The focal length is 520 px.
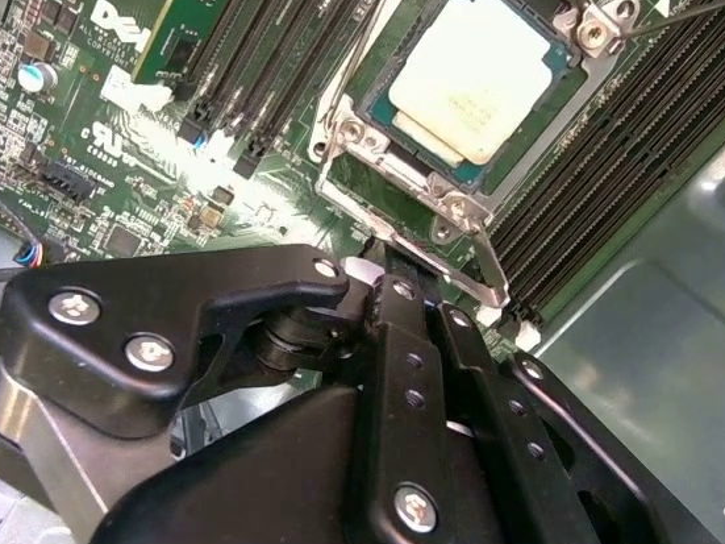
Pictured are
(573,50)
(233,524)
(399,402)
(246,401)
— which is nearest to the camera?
(233,524)

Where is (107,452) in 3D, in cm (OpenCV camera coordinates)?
(-3.2, 2.3, 6.4)

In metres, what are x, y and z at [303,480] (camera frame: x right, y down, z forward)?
(-0.008, 0.027, 0.066)

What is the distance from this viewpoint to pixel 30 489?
0.242 ft

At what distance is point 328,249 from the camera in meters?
0.20

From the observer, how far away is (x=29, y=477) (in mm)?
73

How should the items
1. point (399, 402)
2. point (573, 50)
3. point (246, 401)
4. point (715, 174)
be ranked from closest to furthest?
point (399, 402) → point (573, 50) → point (715, 174) → point (246, 401)

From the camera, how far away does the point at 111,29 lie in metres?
0.17

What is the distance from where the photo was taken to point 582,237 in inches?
7.98

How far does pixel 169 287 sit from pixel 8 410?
0.03 metres

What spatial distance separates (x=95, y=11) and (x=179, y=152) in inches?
1.95

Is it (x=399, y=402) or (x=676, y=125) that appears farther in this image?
(x=676, y=125)

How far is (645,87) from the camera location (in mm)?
179

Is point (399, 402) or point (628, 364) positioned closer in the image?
point (399, 402)

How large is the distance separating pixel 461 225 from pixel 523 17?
71 mm

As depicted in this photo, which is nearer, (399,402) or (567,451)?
(399,402)

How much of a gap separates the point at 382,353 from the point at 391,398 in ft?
0.04

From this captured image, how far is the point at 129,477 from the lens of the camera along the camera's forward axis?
6.2 centimetres

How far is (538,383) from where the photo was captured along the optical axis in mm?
114

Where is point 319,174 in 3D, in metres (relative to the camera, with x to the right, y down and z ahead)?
(-0.016, -0.035, 0.191)

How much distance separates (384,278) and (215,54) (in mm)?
100

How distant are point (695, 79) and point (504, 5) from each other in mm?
73

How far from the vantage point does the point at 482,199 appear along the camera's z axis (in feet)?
0.64
